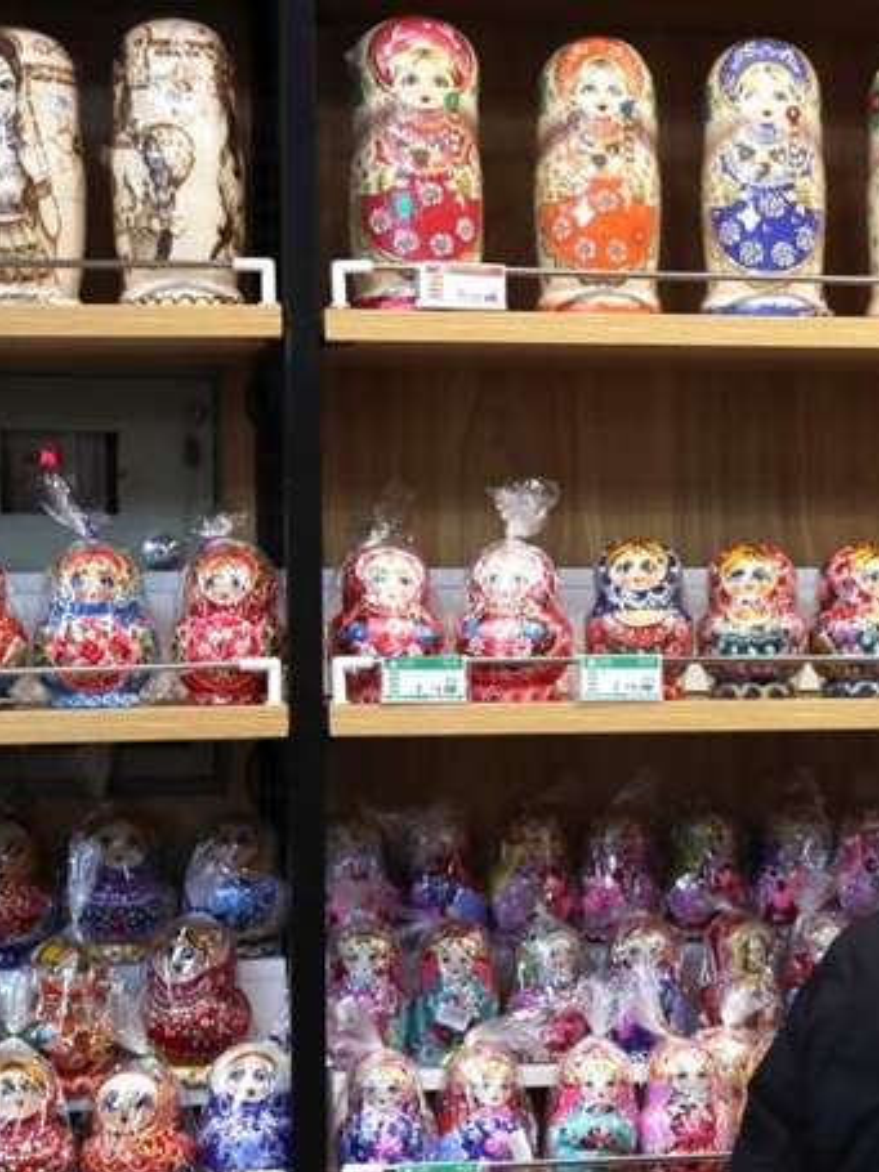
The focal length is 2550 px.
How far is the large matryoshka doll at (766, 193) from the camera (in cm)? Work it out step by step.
Opposite edges: (766, 38), (764, 314)
True size ≈ 26.5 cm
Size in the image = √((766 - 764)² + (314 - 38)²) = 276 px
Distance from the camera = focal length × true size / size in the image = 2550 × 26.5 / 276 = 244.8 cm
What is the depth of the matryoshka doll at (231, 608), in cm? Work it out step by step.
Opposite edges: (226, 512), (226, 705)
True size ≈ 17.8 cm
Size in the image = 705 - 512 = 193 px
Distance from the camera = focal length × true size / size in the image = 2550 × 17.8 / 193 = 235.2 cm
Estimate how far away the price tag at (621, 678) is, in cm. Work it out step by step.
Opposite edges: (578, 678), (663, 678)
True size ≈ 7.8 cm
Size in the image = 663 - 578 = 85 px
Distance from the camera = focal length × true size / size in the image = 2550 × 7.8 / 85 = 234.0 cm
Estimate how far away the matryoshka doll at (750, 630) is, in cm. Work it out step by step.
Opposite edges: (750, 541), (750, 698)
True size ≈ 15.2 cm
Size in the image = 698 - 541 = 157 px
Distance from the camera = focal length × true size / size in the image = 2550 × 15.2 / 157 = 246.9 cm
